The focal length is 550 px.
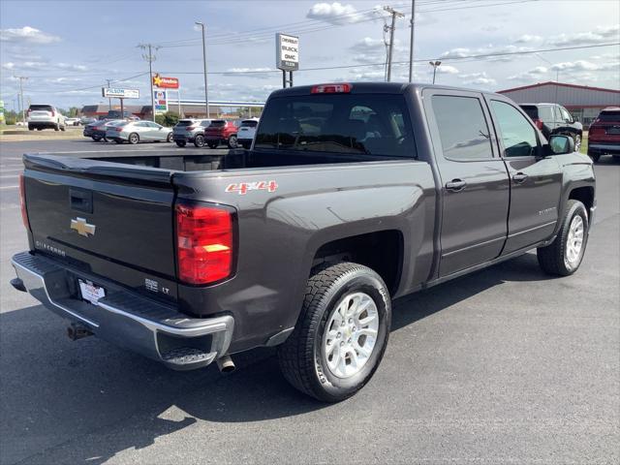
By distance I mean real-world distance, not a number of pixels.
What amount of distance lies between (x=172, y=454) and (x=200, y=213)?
129 cm

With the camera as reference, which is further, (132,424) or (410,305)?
(410,305)

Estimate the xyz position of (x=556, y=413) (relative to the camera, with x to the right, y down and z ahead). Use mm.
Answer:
(1466, 1074, 3291)

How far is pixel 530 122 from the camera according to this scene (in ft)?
17.4

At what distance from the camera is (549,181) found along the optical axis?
5.25 meters

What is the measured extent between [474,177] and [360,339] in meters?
1.56

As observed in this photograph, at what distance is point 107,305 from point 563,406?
2723 mm

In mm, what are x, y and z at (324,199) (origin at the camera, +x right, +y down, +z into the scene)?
(78, -185, 3062)

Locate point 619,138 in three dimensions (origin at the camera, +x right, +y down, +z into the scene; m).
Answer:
(10.65, -3.25, 19.05)

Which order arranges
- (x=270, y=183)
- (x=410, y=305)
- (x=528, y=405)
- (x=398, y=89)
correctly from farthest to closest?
(x=410, y=305)
(x=398, y=89)
(x=528, y=405)
(x=270, y=183)

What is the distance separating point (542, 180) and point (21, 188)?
4.32 m

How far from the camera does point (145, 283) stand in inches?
113

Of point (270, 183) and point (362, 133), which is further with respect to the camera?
point (362, 133)

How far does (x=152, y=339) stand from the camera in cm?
263

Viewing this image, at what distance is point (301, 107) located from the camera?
186 inches

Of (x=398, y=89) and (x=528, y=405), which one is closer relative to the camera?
(x=528, y=405)

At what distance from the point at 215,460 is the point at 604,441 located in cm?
208

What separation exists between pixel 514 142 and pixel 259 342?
3.22 m

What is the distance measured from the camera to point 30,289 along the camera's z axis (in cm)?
348

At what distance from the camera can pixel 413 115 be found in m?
3.95

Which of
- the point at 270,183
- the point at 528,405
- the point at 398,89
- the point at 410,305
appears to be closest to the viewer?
the point at 270,183

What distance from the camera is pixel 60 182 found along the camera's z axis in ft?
10.8

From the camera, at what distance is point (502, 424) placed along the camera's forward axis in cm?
316
